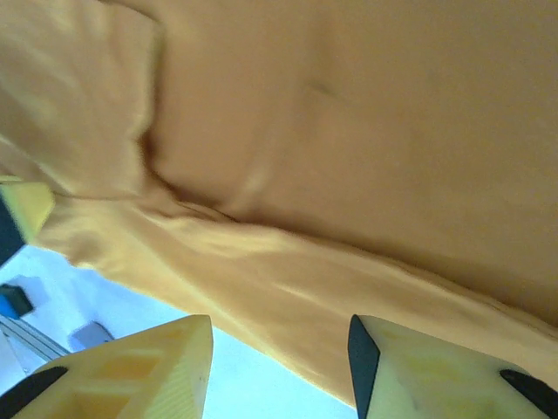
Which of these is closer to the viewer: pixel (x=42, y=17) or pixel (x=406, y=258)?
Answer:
pixel (x=406, y=258)
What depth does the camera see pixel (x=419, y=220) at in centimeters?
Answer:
12.2cm
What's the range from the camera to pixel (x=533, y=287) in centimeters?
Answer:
11.1cm
